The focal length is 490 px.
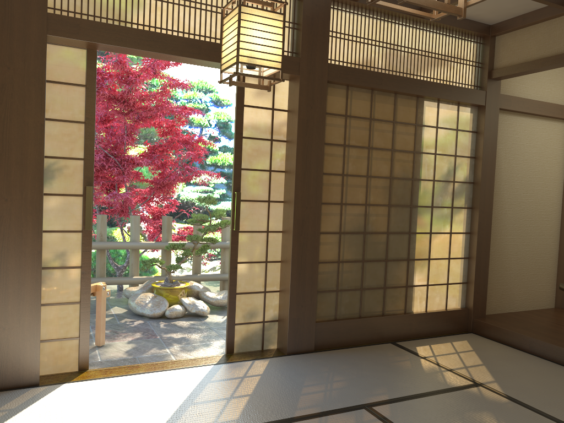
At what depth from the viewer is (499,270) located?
5.07 metres

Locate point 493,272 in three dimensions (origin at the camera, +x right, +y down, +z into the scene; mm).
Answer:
(2175, 632, 5029)

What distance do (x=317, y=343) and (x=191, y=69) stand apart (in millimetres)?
7304

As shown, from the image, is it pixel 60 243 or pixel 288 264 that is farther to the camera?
pixel 288 264

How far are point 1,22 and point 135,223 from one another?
11.1 ft

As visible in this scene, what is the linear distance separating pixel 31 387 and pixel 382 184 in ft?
10.2

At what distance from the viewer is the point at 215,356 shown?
3848 mm

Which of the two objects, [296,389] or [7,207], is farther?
[296,389]

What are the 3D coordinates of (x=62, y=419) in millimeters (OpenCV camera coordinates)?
(-1216, 1152, 2706)

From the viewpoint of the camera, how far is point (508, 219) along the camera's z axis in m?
5.08

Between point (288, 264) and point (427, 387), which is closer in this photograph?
point (427, 387)

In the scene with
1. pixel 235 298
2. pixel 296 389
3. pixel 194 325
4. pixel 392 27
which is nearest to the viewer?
pixel 296 389

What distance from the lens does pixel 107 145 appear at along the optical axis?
640 centimetres

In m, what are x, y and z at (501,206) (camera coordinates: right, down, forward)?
(2.26, -0.05, 5.02)

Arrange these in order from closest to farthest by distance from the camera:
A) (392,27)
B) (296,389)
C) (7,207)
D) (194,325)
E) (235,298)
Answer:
1. (7,207)
2. (296,389)
3. (235,298)
4. (392,27)
5. (194,325)

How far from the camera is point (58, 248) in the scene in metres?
3.33

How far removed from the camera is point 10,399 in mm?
2924

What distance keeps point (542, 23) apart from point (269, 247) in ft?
10.2

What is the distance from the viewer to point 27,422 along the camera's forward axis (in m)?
2.65

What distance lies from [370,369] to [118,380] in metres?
1.81

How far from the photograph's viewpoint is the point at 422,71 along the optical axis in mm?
4481

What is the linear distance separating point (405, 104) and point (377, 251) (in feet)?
4.44

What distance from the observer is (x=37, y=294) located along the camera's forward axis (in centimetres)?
311
